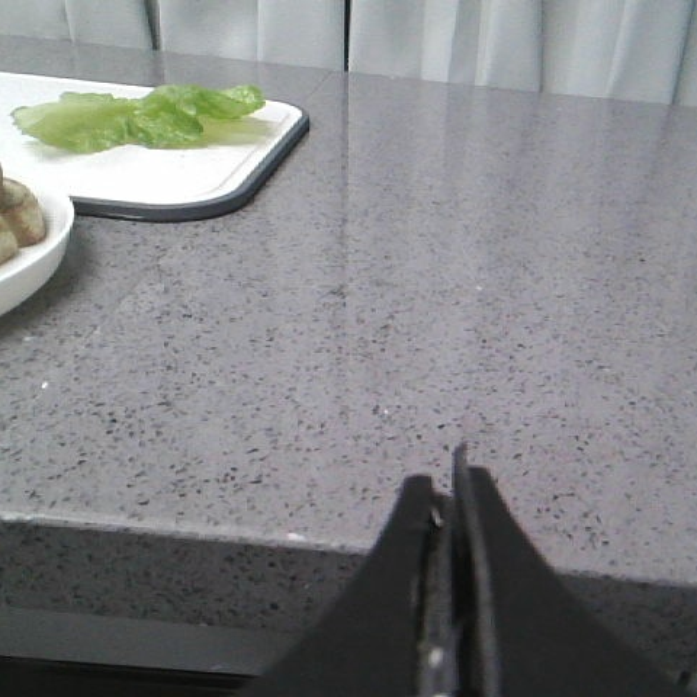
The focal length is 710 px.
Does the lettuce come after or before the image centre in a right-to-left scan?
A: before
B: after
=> B: after
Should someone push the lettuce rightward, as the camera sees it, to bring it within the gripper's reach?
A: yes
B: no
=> A: yes
